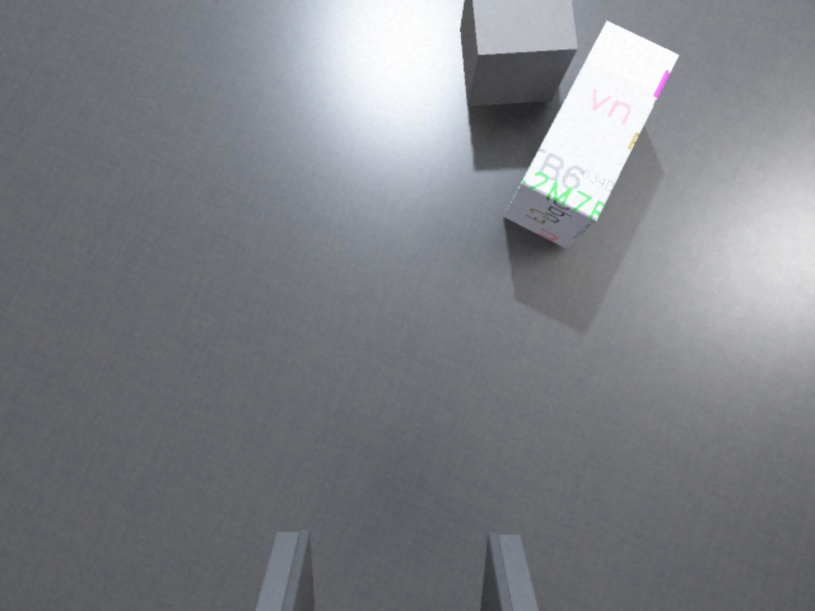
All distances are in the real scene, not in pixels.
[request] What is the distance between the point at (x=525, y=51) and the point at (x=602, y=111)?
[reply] 42mm.
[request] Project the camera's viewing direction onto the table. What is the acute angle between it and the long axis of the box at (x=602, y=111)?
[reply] 26 degrees.
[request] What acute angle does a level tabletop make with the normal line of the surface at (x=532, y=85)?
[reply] 0 degrees.
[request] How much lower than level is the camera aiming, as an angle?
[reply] 81 degrees.
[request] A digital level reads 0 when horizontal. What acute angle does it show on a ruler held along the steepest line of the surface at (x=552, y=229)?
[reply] 90 degrees.
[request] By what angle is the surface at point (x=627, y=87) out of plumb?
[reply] 90 degrees.
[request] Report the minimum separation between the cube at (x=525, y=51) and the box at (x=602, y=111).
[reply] 6mm.
